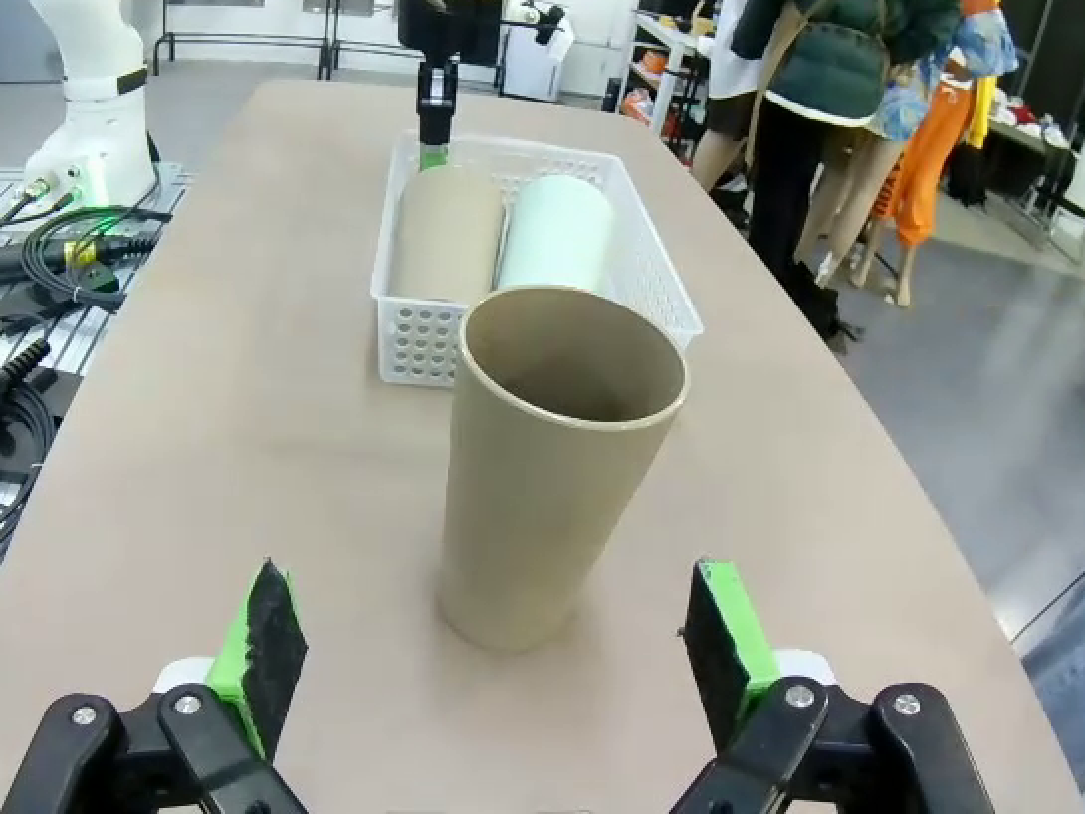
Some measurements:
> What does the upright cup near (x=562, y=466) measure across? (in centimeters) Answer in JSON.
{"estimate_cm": 7.3}
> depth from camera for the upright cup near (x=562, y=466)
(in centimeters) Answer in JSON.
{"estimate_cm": 24.2}
